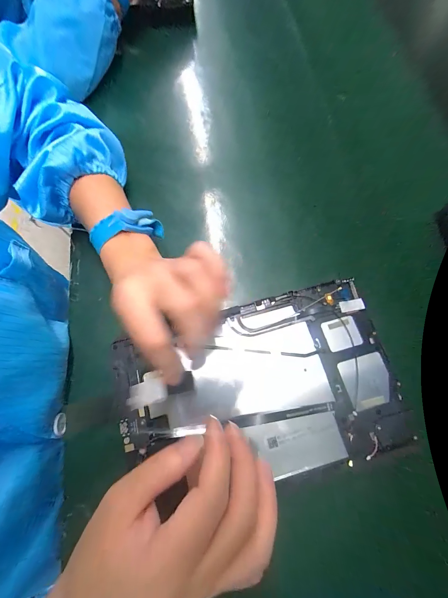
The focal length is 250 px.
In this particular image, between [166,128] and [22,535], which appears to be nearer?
[22,535]

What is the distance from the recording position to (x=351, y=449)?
20.7cm

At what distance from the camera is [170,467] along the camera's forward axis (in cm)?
15.6

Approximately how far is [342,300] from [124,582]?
0.247 meters

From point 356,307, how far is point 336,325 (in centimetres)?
2.6

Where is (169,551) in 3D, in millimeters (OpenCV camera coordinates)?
(-27, 125, 126)

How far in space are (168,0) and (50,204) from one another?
1.467 feet

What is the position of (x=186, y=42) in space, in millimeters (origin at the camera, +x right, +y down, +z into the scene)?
(-63, -432, 429)

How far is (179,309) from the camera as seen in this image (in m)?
0.156

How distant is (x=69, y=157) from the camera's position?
23.7cm

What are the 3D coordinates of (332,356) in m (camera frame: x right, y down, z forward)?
(0.098, 0.052, 0.231)

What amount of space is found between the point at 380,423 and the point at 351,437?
0.029 m

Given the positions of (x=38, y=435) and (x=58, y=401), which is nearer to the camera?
(x=38, y=435)

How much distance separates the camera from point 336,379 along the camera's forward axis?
0.226 m

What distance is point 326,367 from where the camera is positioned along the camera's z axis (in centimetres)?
22.8

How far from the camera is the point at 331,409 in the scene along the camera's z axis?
0.217 meters

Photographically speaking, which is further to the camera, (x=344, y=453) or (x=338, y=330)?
(x=338, y=330)

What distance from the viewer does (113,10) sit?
342mm

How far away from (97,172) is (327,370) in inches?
11.49

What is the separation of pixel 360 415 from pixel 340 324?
7.9 centimetres

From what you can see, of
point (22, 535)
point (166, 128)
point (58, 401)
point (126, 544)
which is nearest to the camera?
point (126, 544)

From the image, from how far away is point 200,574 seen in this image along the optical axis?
0.420 feet

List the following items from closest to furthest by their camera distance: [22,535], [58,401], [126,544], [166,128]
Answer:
[126,544] < [22,535] < [58,401] < [166,128]
